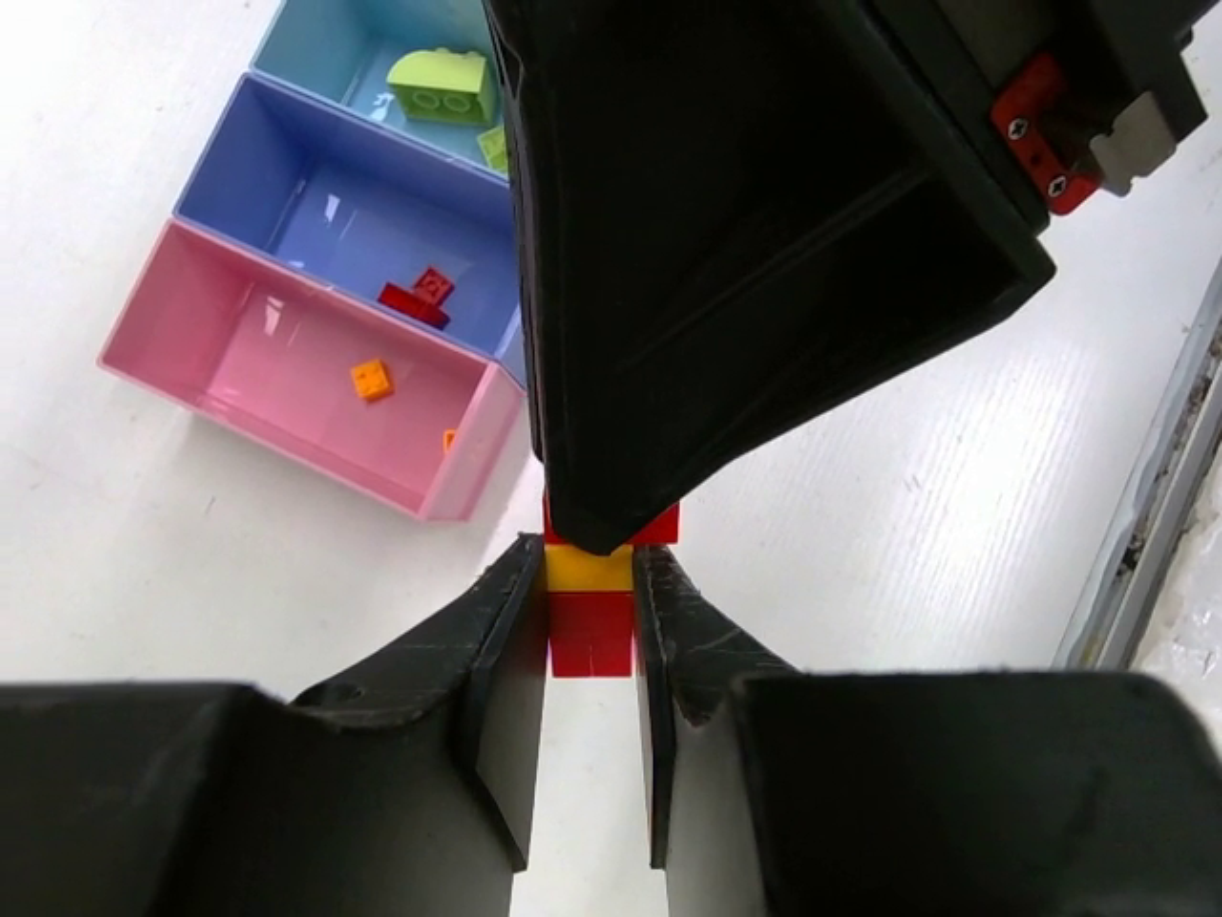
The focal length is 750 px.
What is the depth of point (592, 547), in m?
0.127
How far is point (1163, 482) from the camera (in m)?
0.368
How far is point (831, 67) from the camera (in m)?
0.080
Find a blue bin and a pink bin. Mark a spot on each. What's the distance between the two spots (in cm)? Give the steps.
Blue bin: at (354, 205), depth ≈ 39.7 cm
Pink bin: at (249, 342), depth ≈ 39.4 cm
Difference in the image plane ≈ 9.2 cm
Depth difference = 39.7 - 39.4 = 0.3 cm
Total distance = √(difference in the image plane² + depth difference²) = √(9.2² + 0.3²) = 9.2 cm
